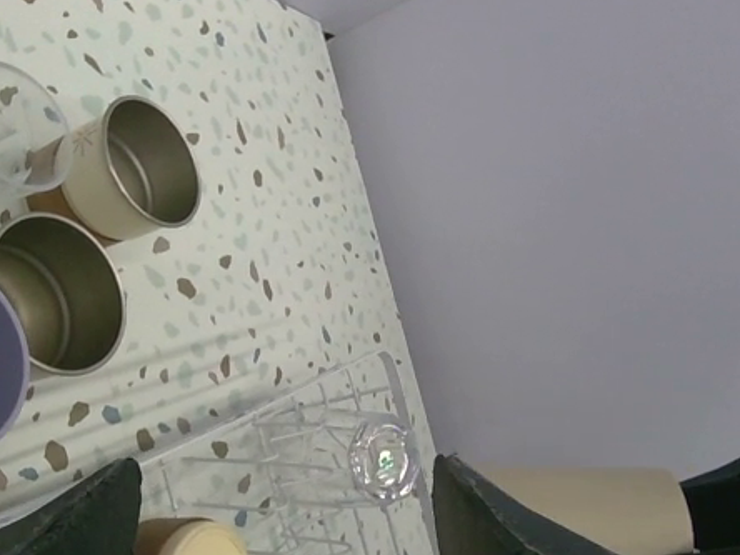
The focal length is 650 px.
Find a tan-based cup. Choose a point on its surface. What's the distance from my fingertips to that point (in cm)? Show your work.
Where the fingertips would meet: at (288, 464), depth ≈ 14.8 cm
Tan-based cup: at (152, 185), depth ≈ 42.4 cm
Ahead = object depth - fingertip depth = 42.4 - 14.8 = 27.6 cm
Right of the fingertips ≈ -10.4 cm
Down from the fingertips ≈ -13.6 cm
Straight-line distance = sqrt(ahead^2 + right^2 + down^2) = sqrt(27.6^2 + (-10.4)^2 + (-13.6)^2) = 32.5 cm
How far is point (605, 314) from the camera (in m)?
0.794
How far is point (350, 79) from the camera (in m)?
0.890
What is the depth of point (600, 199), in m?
0.774
